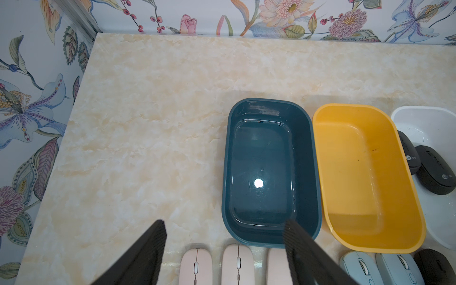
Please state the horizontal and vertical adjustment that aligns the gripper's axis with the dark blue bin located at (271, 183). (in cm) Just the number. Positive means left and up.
[-9.5, -14.0]
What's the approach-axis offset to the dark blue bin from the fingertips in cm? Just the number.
19.6
